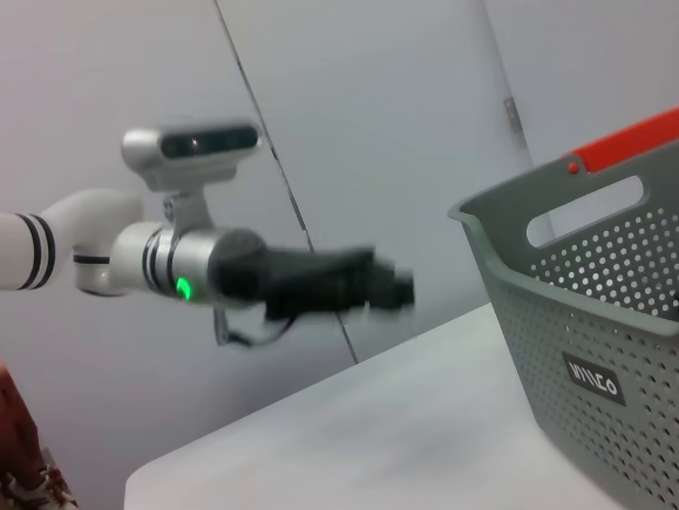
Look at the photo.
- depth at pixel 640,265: 0.618 meters.
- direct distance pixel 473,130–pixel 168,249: 0.488 meters.
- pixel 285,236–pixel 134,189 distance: 0.191 meters.
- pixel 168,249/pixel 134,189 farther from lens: Pixel 134,189.
